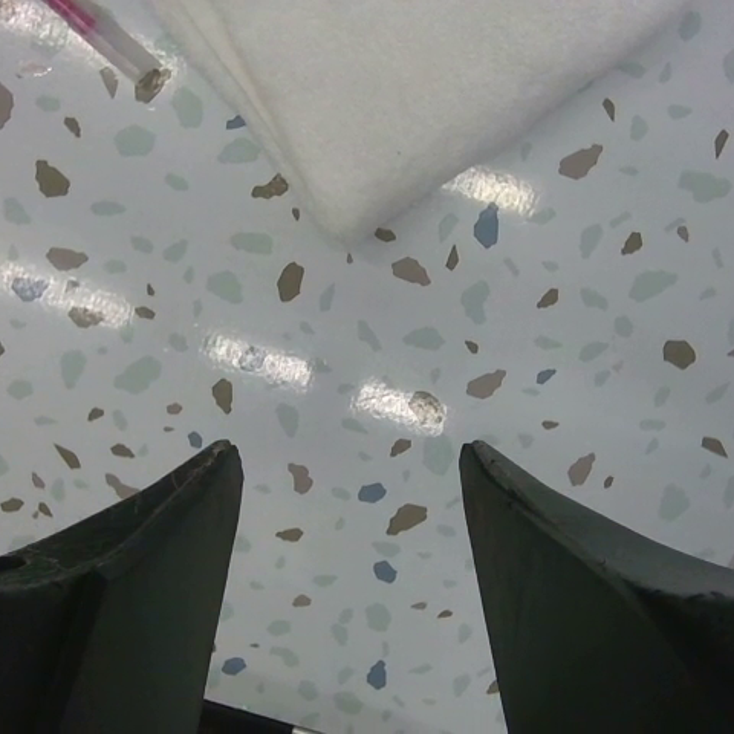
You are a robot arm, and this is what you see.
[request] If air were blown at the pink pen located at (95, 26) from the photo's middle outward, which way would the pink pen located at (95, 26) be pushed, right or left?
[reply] Left
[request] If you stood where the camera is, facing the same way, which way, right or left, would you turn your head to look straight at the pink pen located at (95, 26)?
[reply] Left
